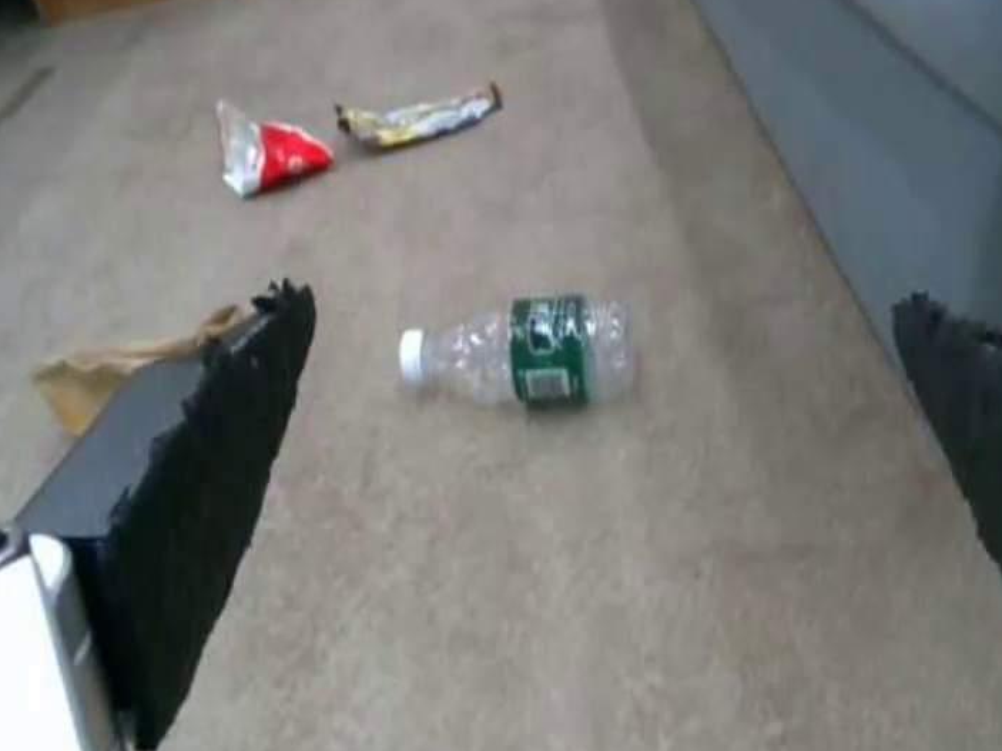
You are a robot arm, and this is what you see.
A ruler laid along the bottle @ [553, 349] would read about 17.5 cm.
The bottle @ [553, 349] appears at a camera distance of 49.8 cm.
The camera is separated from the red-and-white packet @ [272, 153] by 79.7 cm.
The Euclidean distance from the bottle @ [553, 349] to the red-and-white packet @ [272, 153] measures 46.4 cm.
